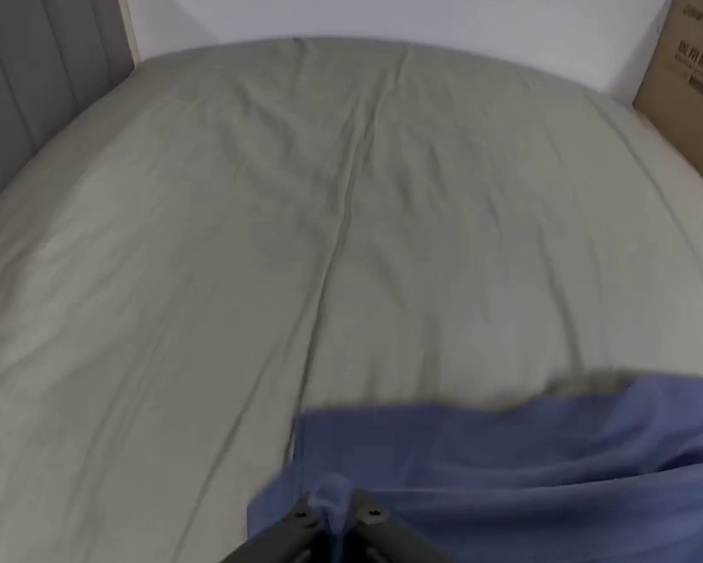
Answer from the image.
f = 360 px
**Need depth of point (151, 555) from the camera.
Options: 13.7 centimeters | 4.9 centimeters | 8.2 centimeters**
13.7 centimeters

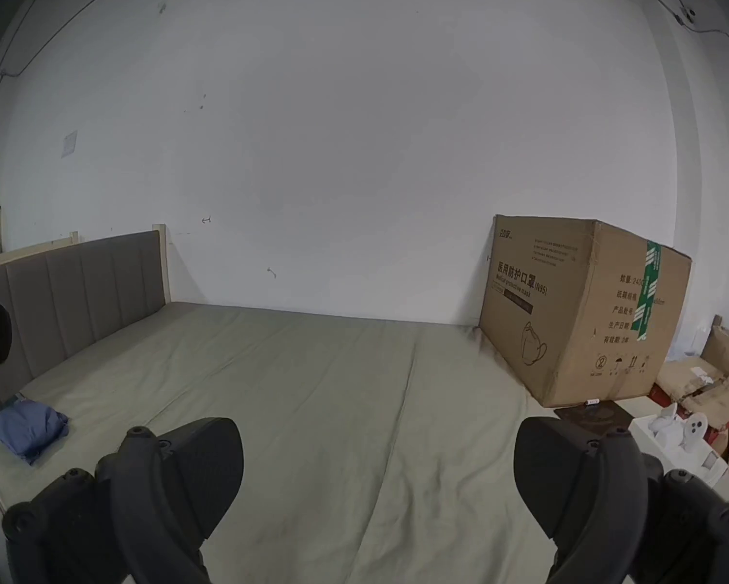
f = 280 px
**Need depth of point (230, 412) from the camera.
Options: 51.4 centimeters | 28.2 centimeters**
51.4 centimeters

